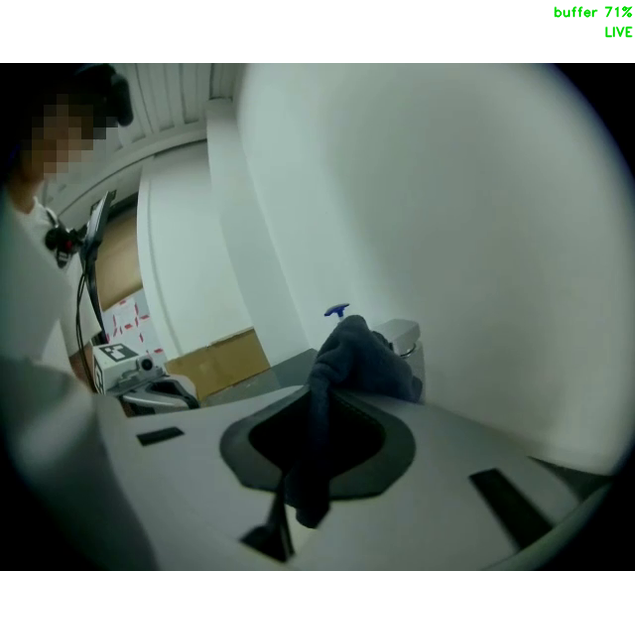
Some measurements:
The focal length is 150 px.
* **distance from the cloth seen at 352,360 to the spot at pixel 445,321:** 0.14 m.
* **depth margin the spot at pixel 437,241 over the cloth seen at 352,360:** 0.02 m.
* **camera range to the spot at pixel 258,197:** 0.58 m.
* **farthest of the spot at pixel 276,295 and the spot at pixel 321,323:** The spot at pixel 276,295.
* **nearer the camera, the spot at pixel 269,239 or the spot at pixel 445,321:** The spot at pixel 445,321.
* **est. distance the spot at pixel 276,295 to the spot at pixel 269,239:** 0.26 m.
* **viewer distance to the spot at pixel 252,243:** 0.59 m.
